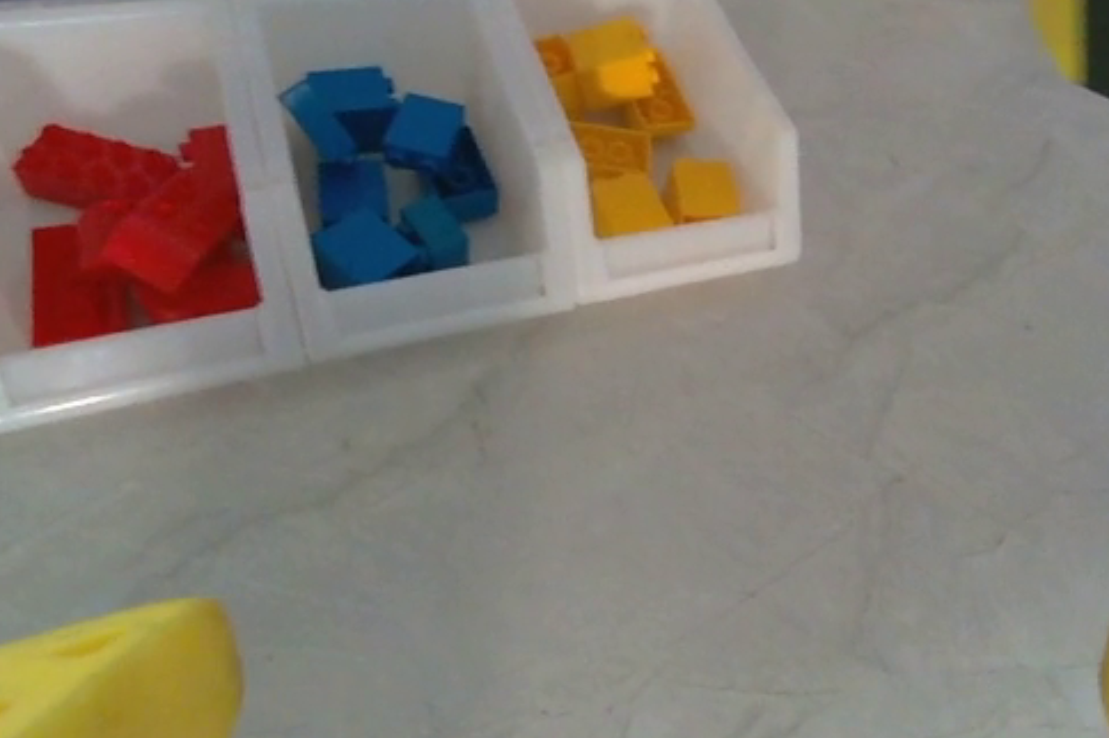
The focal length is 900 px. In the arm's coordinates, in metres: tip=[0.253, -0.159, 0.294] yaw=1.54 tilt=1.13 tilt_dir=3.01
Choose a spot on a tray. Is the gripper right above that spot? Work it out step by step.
Tray: pixel (402, 328)
Going straight down, the gripper lands: below the picture
Error right in the picture ≈ -0.067 m
Error up in the picture ≈ 0.204 m
Picture right, in the arm's axes = (cos(yaw), sin(yaw)) = (cos(1.54), sin(1.54)) = (0.031, 1.000)
Picture up, in the arm's axes = (-sin(yaw), cos(yaw)) = (-1.000, 0.031)
Move = error right × picture right + error up × picture up = -0.067 × (0.031, 1.000) + 0.204 × (-1.000, 0.031) = (-0.206, -0.061) m
Target = tip + move = (0.253, -0.159) + (-0.206, -0.061) = (0.047, -0.220) m
Distance to move = √((-0.206)² + (-0.061)²) = 0.215 m
Lined up (within 0.02 m)? 0.215 ≥ 0.02, so no
